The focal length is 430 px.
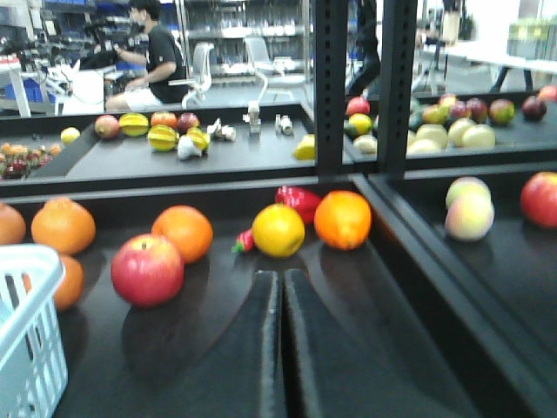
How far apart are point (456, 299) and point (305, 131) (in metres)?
1.103

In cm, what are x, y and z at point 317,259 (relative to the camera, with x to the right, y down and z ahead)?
(6.2, 10.7, 70.0)

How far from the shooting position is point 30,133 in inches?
63.22

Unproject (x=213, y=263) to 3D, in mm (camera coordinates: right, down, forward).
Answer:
(-107, 114, 704)

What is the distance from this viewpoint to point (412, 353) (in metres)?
0.499

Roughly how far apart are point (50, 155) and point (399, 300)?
116.4 centimetres

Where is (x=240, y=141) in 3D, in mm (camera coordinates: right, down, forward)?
(-129, -177, 1452)

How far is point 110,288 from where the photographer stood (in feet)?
2.135

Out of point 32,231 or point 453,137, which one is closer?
point 32,231

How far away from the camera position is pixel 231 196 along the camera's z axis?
2.782ft

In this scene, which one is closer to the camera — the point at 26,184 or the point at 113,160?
the point at 26,184

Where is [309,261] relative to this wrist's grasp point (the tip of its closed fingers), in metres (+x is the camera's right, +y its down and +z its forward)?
(0.049, 0.080, 0.578)

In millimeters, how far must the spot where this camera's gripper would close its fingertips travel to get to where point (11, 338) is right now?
296

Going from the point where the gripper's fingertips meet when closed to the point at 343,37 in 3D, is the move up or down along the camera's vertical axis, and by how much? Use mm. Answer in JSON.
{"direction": "up", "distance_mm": 317}

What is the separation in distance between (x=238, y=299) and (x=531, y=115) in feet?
4.638

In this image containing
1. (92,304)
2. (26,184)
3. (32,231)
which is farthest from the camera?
(26,184)

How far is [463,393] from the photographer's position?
442 millimetres

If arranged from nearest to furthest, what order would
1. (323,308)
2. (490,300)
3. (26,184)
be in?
(323,308)
(490,300)
(26,184)

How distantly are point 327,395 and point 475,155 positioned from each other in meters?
1.025

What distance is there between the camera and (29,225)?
0.822m

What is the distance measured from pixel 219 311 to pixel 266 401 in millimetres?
547

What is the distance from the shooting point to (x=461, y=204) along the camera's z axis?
73.1cm

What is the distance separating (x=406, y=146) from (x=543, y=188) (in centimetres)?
24.6

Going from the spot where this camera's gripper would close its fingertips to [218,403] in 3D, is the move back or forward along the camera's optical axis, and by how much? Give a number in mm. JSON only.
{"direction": "back", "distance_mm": 59}

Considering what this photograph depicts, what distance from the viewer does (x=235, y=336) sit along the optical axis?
0.274 ft

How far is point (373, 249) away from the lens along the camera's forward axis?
2.356 ft

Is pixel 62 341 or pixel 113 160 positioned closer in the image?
pixel 62 341
